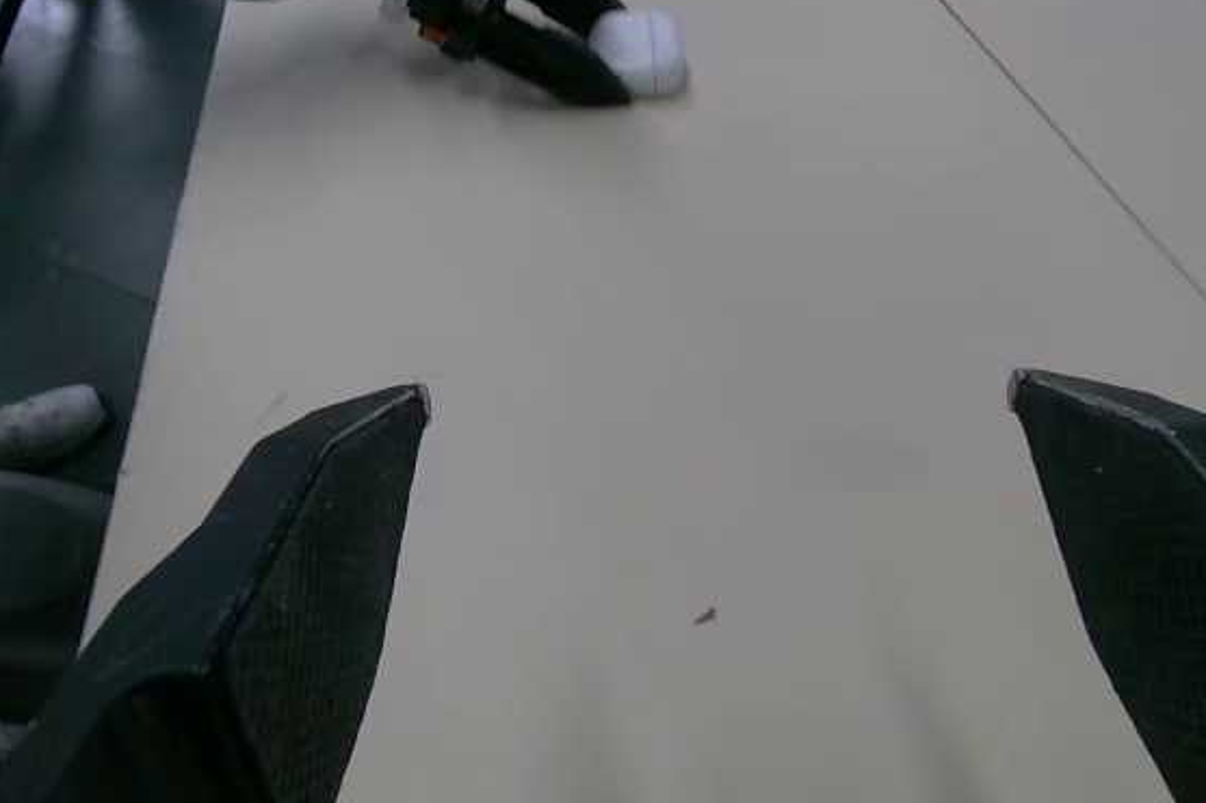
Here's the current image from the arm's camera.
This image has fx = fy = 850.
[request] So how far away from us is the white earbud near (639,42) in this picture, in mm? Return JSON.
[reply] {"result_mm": 396}
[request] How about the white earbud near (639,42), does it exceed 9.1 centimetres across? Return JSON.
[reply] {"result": false}
